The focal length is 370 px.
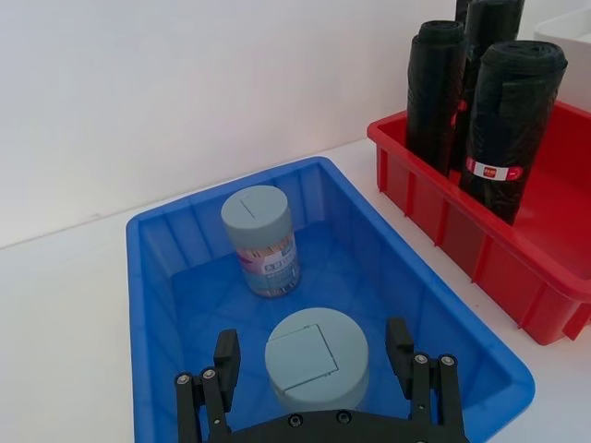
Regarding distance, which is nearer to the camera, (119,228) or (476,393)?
(476,393)

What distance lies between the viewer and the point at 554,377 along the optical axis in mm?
226

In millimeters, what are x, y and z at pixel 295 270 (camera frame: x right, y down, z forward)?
(-1, 42, 283)

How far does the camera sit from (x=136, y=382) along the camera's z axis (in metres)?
0.18

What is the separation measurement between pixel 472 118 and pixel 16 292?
0.41m

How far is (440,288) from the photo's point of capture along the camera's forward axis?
0.658ft

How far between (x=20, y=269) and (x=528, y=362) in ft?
1.46

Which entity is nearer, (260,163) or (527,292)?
(527,292)

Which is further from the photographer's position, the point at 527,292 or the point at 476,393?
the point at 527,292

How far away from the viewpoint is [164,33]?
329 mm

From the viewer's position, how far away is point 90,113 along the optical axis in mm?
344

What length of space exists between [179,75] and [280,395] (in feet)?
1.01

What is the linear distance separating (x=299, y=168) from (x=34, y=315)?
263 mm

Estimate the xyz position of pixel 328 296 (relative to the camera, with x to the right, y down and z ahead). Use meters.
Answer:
(0.025, 0.064, 0.288)

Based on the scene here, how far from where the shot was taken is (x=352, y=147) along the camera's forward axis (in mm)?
467

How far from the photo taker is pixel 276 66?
0.38 metres

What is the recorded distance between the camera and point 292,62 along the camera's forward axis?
1.264ft

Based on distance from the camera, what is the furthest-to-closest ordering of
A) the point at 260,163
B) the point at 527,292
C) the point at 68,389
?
the point at 260,163 > the point at 68,389 > the point at 527,292

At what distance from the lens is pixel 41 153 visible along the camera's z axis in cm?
34.9

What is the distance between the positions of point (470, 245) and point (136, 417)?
9.60 inches

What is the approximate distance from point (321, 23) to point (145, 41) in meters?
0.17

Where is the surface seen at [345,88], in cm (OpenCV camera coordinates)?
(5.7, -15.0, 42.6)

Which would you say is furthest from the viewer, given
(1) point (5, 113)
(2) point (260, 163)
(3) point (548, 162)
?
(2) point (260, 163)
